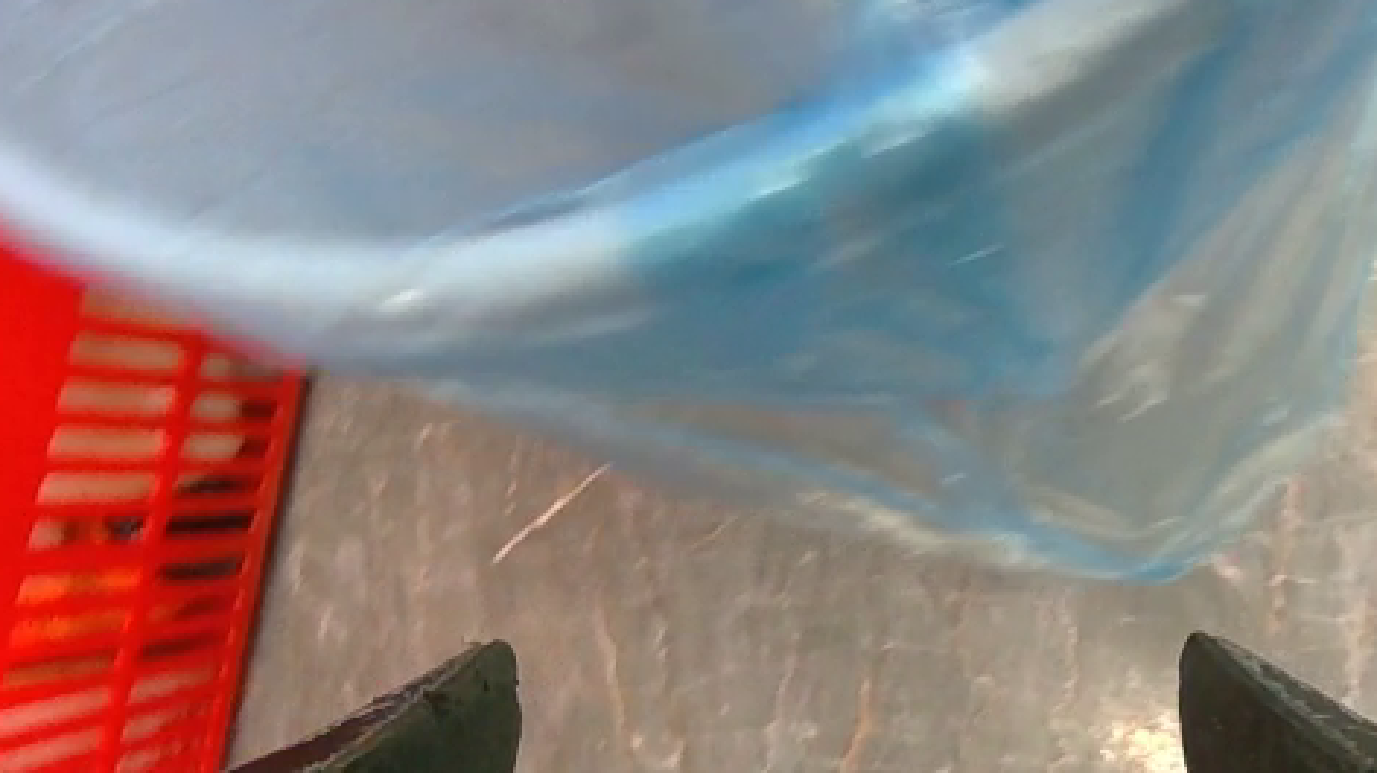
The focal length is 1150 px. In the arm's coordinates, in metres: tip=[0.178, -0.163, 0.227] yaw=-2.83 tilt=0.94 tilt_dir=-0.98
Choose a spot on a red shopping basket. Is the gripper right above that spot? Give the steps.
Red shopping basket: at (100, 450)
Going straight down, the gripper lands at: (1103, 599)
Offset right in the picture: about -0.303 m
Offset up in the picture: about 0.049 m
Picture right, in the arm's axes = (cos(yaw), sin(yaw)) = (cos(-2.83), sin(-2.83)) = (-0.952, -0.307)
Picture up, in the arm's axes = (-sin(yaw), cos(yaw)) = (0.307, -0.952)
Move = offset right * picture right + offset up * picture up = -0.303 * (-0.952, -0.307) + 0.049 * (0.307, -0.952) = (0.303, 0.046) m
Goal = tip + move = (0.178, -0.163) + (0.303, 0.046) = (0.481, -0.117) m
Length of the move = sqrt(0.303^2 + 0.046^2) = 0.306 m
Lined up (within 0.02 m)? 0.306 >= 0.02, so no
